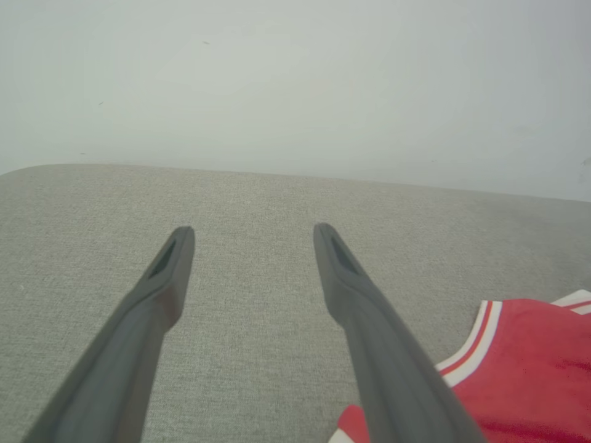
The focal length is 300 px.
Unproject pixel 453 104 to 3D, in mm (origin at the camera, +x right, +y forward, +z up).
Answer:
(307, 601, 230)

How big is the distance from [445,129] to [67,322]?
689mm

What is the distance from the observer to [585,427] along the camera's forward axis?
0.192 meters

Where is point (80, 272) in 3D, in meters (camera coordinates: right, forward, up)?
(-0.190, 0.248, -0.045)

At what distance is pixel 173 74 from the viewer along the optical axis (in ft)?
1.730

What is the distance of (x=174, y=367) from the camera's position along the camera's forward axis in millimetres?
197

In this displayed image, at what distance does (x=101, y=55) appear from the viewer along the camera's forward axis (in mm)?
497

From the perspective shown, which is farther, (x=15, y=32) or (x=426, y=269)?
(x=15, y=32)

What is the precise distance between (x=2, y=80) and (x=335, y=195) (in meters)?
0.668

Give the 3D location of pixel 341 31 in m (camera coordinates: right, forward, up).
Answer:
(0.079, 0.512, 0.328)

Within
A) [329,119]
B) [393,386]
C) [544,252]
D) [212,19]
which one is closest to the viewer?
[393,386]

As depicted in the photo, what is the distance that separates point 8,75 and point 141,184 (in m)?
0.423

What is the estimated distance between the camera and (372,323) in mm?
70

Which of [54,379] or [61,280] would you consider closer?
[54,379]

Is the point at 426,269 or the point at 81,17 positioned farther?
the point at 81,17

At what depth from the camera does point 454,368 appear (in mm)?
226

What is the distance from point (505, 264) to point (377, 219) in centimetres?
13.8

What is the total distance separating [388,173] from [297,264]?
46.2 cm

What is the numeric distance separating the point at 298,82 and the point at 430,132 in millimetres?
289

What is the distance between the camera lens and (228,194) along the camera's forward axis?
387 mm

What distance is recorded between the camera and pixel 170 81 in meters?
0.533

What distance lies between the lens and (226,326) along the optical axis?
0.226 m

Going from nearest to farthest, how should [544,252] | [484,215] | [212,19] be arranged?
[544,252], [484,215], [212,19]
